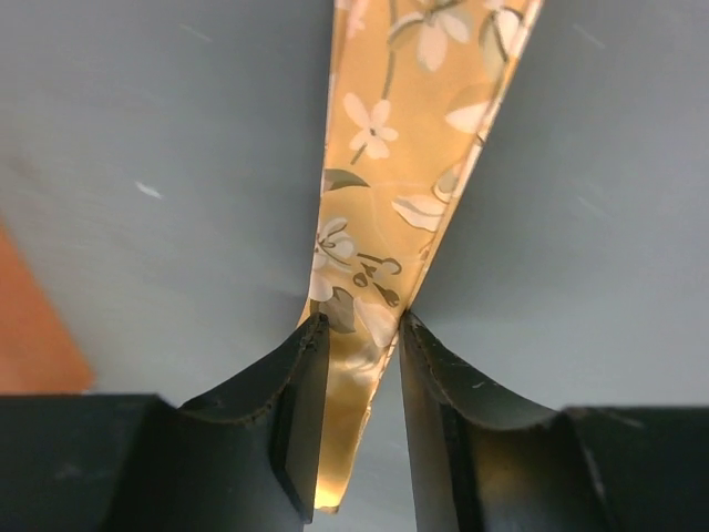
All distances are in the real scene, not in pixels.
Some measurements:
Operator: Compute the norm of the vector from pixel (105, 140) to pixel (296, 398).
Robot: 110 millimetres
Operator: What depth does the camera see pixel (12, 292) at?
Robot: 203 millimetres
Operator: Depth of pixel (328, 137) from the viewer?
Robot: 98 millimetres
Operator: How long would a straight line from pixel (12, 292) to pixel (370, 245) be?
Robot: 191 millimetres
Operator: Please verify whether the lens is less than 200 millimetres from pixel (512, 335).
Robot: Yes
Operator: Measure how far pixel (512, 335) and pixel (328, 137) are from each other.
Robot: 86 millimetres
